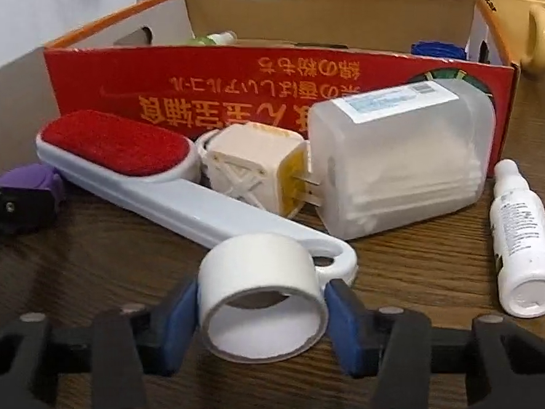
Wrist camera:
(1) If a robot told to pick up whichever of the yellow ceramic mug or the tape roll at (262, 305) is on the right grabbed the wrong one, which did it grab?
Solution: the tape roll
(2) In the horizontal range covered by the tape roll and the yellow ceramic mug, is the yellow ceramic mug at the right or left end?
Solution: right
(3) If the lens is focused on the yellow ceramic mug, should I tell the photographer to turn the focus farther or nearer to sharpen the tape roll?
Solution: nearer
(4) First claim: the tape roll is closer to the camera than the yellow ceramic mug. Second claim: the yellow ceramic mug is closer to the camera than the tape roll. Which should be rejected, the second claim or the first claim?
Solution: the second claim
